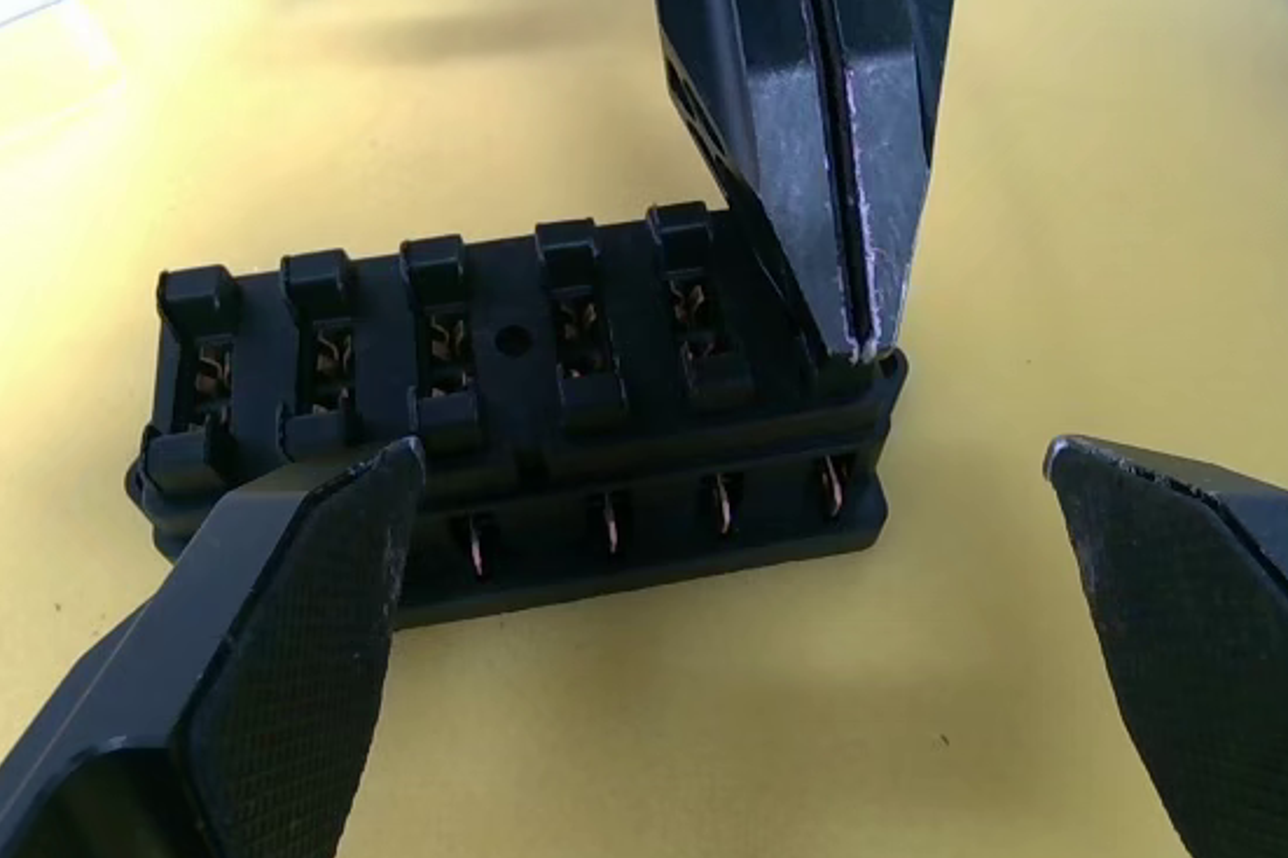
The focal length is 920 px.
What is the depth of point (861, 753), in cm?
10.7
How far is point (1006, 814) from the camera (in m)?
0.101
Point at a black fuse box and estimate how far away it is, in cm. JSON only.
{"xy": [627, 414], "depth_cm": 10.3}
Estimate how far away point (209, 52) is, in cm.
17.8
